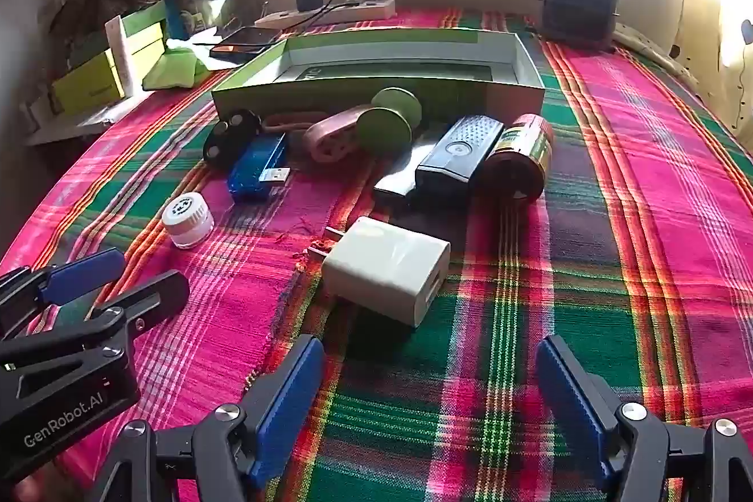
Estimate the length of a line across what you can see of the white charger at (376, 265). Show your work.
True size ≈ 3.2 cm
Edges: (361, 305), (392, 225)
Apparent size = √((392 - 361)² + (305 - 225)²) = 86 px
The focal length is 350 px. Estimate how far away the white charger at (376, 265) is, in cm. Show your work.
Depth = focal length · true size / apparent size = 350 · 3.2 / 86 = 13.0 cm
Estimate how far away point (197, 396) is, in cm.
10.4
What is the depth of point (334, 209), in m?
0.17
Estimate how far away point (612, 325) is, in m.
0.13
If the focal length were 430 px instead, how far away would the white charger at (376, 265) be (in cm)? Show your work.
Depth = focal length · true size / apparent size = 430 · 3.2 / 86 = 16.0 cm
